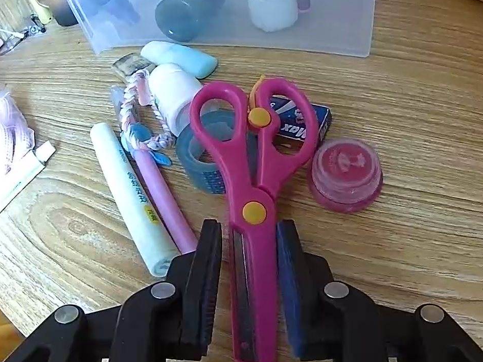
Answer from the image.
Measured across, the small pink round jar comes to 3.2 cm.
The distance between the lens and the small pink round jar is 12.7 cm.
